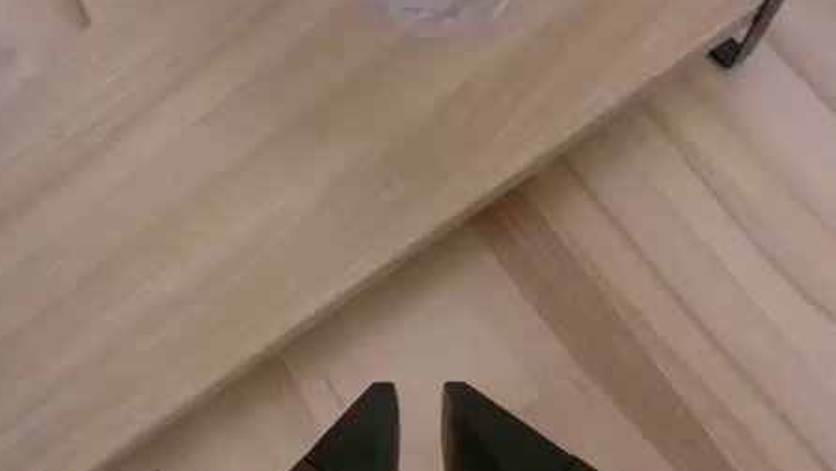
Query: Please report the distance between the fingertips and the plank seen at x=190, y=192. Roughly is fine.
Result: The gap is 20 cm.
